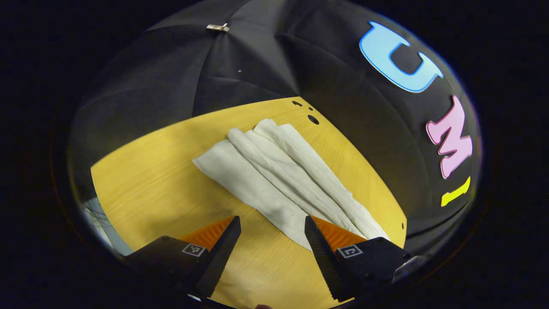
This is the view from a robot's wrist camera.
Query: What's the depth of point <293, 140> in this frame? Report lengths in centimetres.
Result: 30.9
Query: the camera and point <199, 112> more than 40 cm apart?
Result: Yes.
Query: Next, the distance between point <335, 183> and point <300, 238>. Report lengths in centimetres.
Result: 17.1
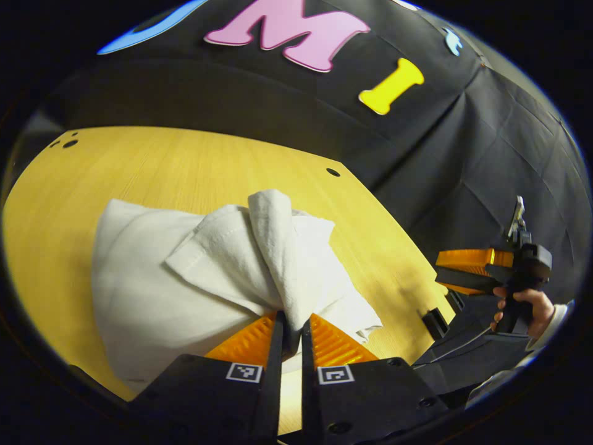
Query: What's the depth of point <191, 209> in this frame? Report lengths in centimetres.
Result: 25.7
Query: the camera and point <225, 102> more than 30 cm apart?
Result: Yes.
Query: Next, the distance between point <191, 209> and point <444, 301>. Report lengths in centimetres.
Result: 57.4
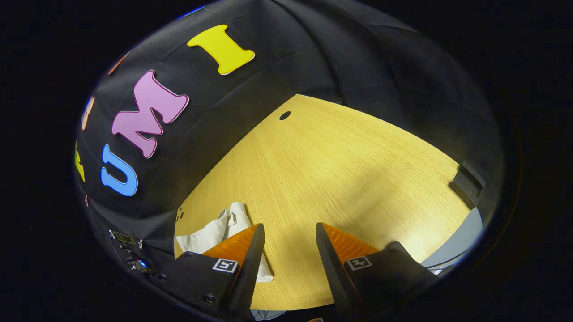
Query: What's the depth of point <382, 126> in this frame? Report lengths in centimetres.
Result: 24.9
Query: the camera and point <255, 105> more than 20 cm apart?
Result: Yes.
Query: Next, the distance between point <169, 189> and point <255, 105>. Report lengths in centimetres.
Result: 71.8
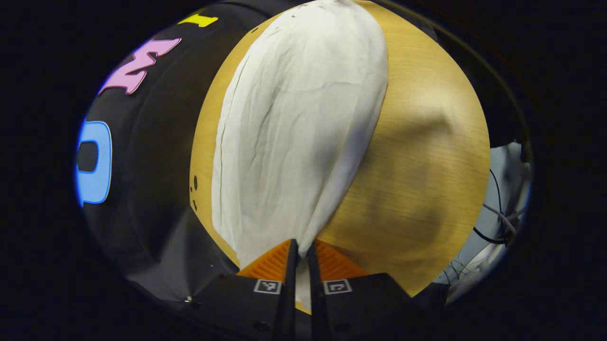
Query: What's the depth of point <284, 94> in this frame? Report lengths in centimetres.
Result: 16.2
Query: the camera and point <349, 279> more than 3.1 cm apart?
Result: Yes.
Query: Next, the distance between point <417, 128> and point <258, 118>. Report lengths in centimetres.
Result: 18.7
